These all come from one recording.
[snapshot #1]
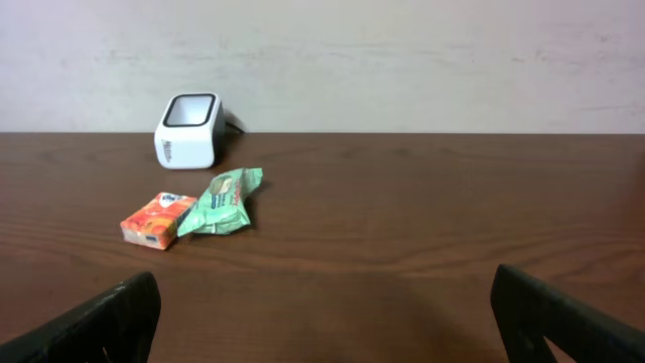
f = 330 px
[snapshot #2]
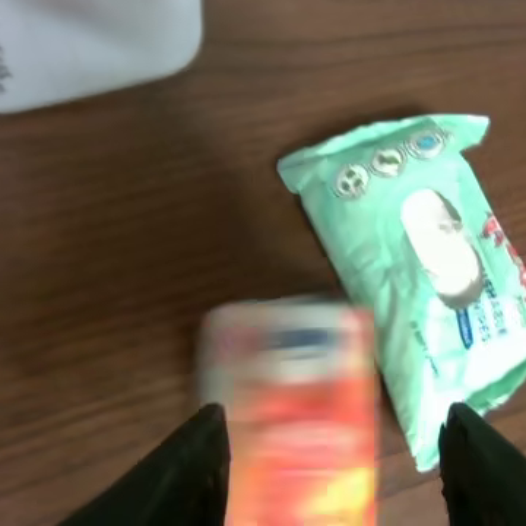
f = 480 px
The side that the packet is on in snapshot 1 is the left.
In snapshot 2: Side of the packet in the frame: right.
